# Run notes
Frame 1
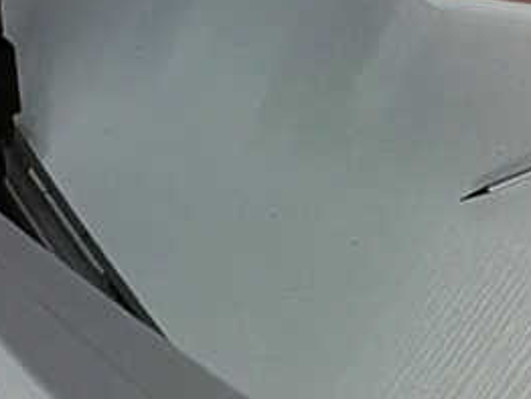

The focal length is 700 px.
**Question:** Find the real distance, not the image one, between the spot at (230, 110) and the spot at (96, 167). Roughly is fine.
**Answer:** 13 cm

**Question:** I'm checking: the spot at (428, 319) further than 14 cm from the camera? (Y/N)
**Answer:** Y

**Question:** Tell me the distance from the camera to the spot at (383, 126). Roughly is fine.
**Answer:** 31 cm

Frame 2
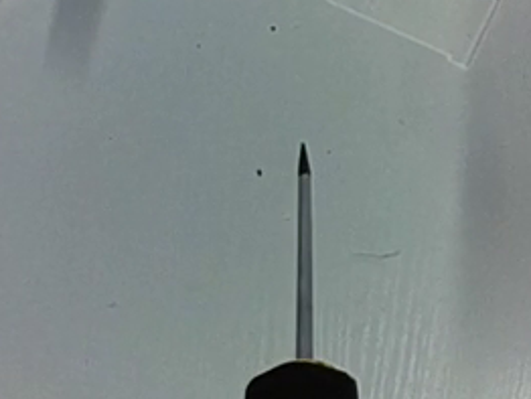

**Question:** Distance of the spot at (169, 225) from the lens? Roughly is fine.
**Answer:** 29 cm

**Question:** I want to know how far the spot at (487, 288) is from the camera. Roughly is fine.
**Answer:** 22 cm

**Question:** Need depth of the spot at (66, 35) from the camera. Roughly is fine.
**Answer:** 32 cm

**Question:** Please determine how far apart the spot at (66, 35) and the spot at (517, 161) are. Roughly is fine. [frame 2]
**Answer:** 21 cm

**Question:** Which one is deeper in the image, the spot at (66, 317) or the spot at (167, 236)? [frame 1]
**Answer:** the spot at (167, 236)

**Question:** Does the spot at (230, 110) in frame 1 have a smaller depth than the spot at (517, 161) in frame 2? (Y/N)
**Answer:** N

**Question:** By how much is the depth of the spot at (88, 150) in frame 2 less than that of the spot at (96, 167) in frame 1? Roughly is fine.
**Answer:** 16 cm

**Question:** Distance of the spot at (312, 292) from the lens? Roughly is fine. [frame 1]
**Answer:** 33 cm

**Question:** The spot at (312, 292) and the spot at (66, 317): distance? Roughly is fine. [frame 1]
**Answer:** 23 cm

